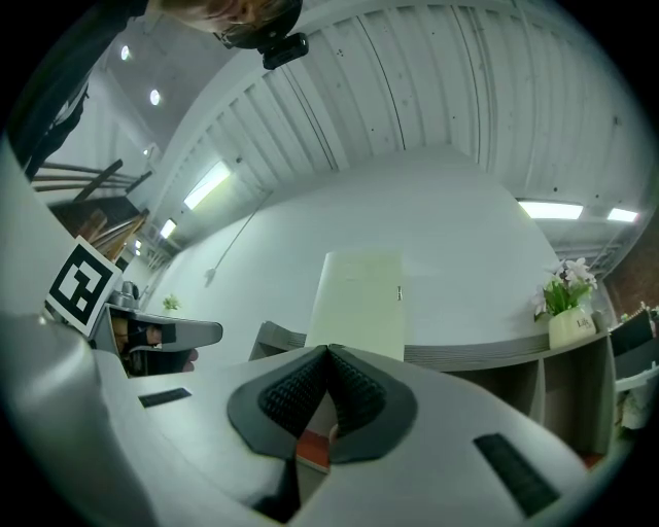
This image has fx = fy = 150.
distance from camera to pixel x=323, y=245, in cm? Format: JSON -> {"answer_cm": 78.5}
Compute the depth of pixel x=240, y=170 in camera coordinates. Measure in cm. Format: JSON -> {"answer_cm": 173.6}
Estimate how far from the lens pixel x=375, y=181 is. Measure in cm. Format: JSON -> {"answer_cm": 102.5}
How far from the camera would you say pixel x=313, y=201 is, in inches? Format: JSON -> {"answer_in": 46.7}
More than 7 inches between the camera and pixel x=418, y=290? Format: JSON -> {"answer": true}
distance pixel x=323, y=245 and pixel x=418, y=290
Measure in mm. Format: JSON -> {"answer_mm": 490}
